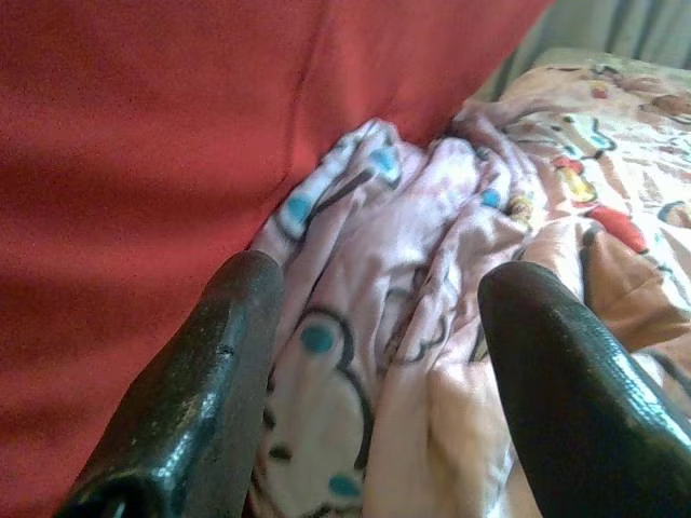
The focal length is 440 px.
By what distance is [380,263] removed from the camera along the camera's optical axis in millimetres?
379

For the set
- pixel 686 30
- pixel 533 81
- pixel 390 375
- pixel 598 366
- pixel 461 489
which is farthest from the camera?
pixel 686 30

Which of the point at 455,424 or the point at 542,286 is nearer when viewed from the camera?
the point at 542,286

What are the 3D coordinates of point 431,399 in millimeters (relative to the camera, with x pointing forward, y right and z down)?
(337, 68, 109)

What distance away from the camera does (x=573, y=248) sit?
1.364 feet

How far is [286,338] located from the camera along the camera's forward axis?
0.377 m

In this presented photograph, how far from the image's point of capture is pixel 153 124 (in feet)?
0.531

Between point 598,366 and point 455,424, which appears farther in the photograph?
point 455,424

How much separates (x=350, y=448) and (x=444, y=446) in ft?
0.290

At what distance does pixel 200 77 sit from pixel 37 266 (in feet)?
0.298

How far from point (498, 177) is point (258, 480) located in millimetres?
418

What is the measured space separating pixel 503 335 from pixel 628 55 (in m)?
1.657

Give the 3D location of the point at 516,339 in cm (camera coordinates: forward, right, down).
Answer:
(8.5, 3.4, 1.6)

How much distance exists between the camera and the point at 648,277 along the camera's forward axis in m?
0.388

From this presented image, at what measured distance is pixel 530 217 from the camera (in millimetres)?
473

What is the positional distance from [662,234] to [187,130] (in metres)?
0.501

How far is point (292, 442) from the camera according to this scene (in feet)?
1.278

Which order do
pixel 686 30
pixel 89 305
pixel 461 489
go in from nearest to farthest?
1. pixel 89 305
2. pixel 461 489
3. pixel 686 30

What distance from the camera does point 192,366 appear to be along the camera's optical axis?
0.061 meters

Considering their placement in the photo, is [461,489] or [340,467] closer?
[461,489]

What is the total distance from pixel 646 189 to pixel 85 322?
2.516 ft

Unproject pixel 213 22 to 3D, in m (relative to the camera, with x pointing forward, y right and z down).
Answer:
(0.160, -0.048, -0.087)

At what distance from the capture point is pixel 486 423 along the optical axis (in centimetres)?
31.1
